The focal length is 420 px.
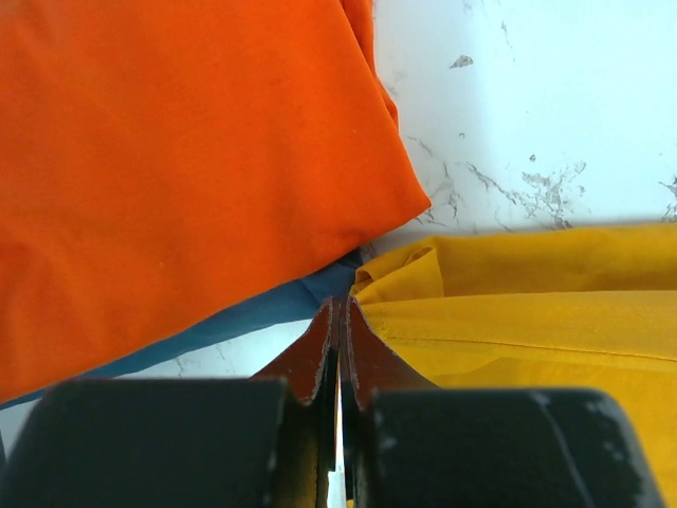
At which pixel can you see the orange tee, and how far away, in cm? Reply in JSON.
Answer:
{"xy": [180, 159], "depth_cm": 15.9}

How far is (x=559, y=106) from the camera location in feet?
0.701

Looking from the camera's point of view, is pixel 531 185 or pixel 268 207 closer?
pixel 268 207

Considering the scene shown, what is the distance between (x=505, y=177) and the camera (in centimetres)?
21.8

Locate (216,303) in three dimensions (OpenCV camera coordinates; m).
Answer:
(-0.055, 0.020, 0.179)

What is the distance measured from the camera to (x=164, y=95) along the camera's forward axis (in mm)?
155

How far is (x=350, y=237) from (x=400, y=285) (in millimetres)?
34

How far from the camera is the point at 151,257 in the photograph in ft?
0.546

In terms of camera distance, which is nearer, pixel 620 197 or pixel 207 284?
pixel 207 284

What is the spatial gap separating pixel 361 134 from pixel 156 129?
0.081 meters

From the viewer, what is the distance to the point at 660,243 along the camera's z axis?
0.687ft

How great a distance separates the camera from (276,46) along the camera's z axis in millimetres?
157

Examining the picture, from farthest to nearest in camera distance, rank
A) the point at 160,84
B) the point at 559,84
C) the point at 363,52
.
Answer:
1. the point at 559,84
2. the point at 363,52
3. the point at 160,84

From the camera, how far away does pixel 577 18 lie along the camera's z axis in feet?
0.687

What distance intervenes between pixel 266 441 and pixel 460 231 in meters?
0.203

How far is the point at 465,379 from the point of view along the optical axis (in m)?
0.232

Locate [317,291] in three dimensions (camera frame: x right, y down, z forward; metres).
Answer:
(-0.013, 0.017, 0.200)

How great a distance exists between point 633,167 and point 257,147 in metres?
0.193
